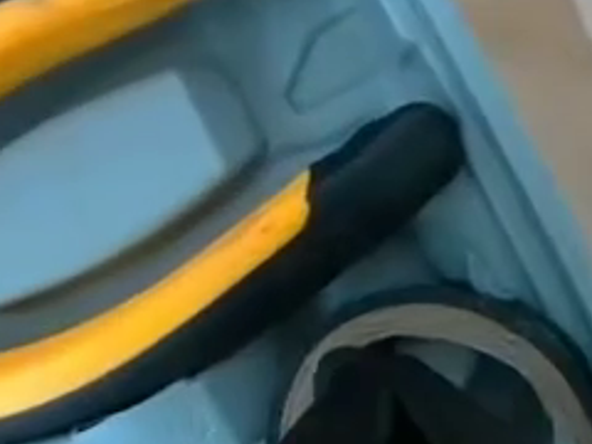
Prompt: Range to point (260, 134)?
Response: 11.0 centimeters.

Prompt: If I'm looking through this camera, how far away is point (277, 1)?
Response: 10.9 centimeters.

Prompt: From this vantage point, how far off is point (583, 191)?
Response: 12.2 centimeters.

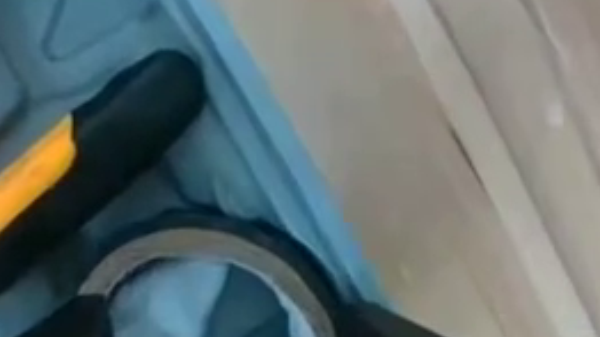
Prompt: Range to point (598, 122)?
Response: 14.6 centimeters.

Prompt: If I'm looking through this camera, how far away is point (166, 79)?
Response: 10.2 centimeters.

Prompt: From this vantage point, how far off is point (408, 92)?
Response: 13.7 centimeters.

